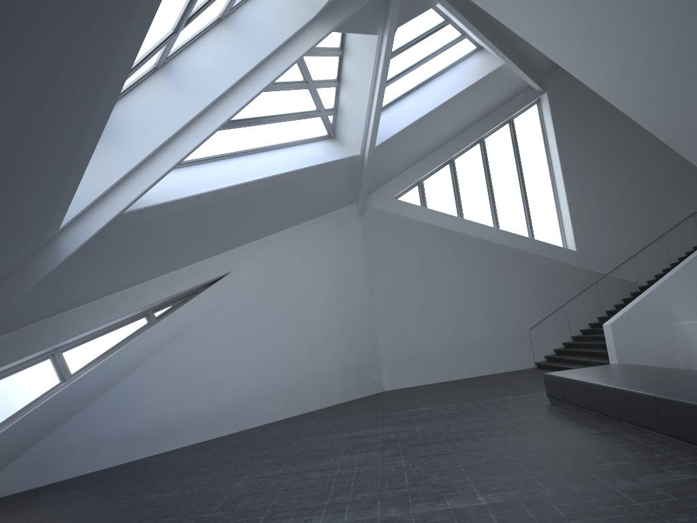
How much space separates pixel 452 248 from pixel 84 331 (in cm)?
1227

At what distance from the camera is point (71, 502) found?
8146 millimetres

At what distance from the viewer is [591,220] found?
70.1 feet

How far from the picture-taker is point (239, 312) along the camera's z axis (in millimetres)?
14154

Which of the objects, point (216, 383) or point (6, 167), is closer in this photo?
point (6, 167)

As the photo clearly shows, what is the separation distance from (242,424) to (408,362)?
6917mm

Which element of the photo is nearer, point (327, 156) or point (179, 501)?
point (179, 501)

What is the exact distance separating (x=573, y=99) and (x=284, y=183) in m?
12.7

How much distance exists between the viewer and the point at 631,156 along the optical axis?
22199mm

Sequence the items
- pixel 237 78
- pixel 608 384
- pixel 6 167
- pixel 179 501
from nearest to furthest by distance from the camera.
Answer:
pixel 6 167
pixel 179 501
pixel 608 384
pixel 237 78

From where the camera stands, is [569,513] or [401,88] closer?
[569,513]

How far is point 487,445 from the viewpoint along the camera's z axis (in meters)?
8.22

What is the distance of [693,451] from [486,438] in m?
3.00

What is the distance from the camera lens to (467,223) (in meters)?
20.2

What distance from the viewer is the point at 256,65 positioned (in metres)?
11.3

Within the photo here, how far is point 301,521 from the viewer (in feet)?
18.9

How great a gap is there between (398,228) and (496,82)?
5.84 meters

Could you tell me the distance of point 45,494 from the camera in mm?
8952

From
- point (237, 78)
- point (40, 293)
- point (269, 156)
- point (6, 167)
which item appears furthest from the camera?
point (269, 156)

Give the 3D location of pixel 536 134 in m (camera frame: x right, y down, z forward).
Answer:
(6.90, -4.65, 22.13)

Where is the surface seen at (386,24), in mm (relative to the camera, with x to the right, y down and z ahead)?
(904, -5663, 14451)

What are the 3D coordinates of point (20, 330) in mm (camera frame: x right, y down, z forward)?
(-5617, 1182, 10324)

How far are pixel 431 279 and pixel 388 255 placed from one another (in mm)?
1650
